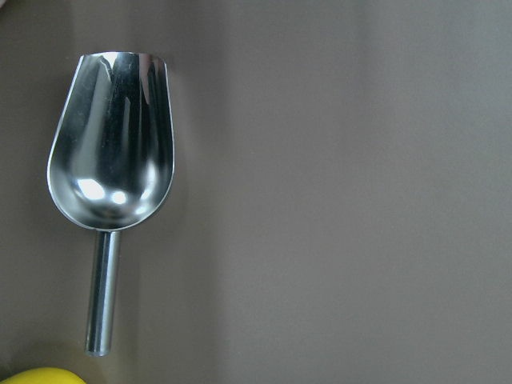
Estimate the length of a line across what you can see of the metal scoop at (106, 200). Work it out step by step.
Actual size ≈ 8.2 cm
Opposite edges: (48, 185), (152, 213)
Size in the image = √((152 − 48)² + (213 − 185)²) = 108 px
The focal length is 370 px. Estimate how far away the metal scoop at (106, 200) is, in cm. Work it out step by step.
Distance from the camera = focal length × actual size ÷ size in the image = 370 × 8.2 ÷ 108 = 28.1 cm
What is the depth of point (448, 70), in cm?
30.9
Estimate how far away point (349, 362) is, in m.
0.335
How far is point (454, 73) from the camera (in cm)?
30.9
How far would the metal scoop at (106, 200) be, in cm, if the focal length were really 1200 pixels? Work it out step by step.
Distance from the camera = focal length × actual size ÷ size in the image = 1200 × 8.2 ÷ 108 = 91.1 cm
